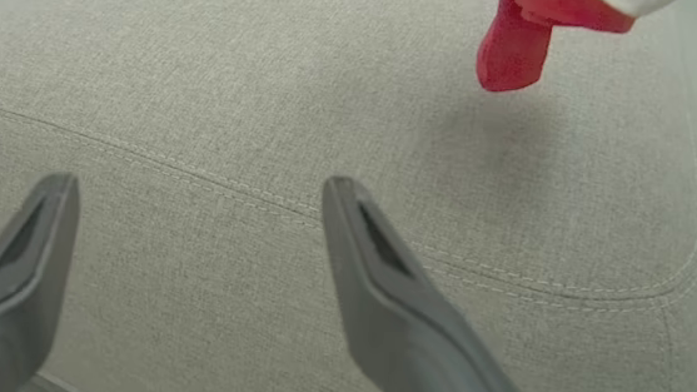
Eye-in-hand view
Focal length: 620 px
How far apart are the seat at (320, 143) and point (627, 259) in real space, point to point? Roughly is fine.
15 cm

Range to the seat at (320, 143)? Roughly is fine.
33 cm

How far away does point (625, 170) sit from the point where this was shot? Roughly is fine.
35 cm

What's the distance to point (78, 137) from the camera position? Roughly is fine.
33 cm

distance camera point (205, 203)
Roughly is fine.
32 cm

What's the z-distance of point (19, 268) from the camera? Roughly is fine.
7 cm

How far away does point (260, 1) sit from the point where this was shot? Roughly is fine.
43 cm

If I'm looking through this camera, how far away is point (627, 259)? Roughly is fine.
31 cm

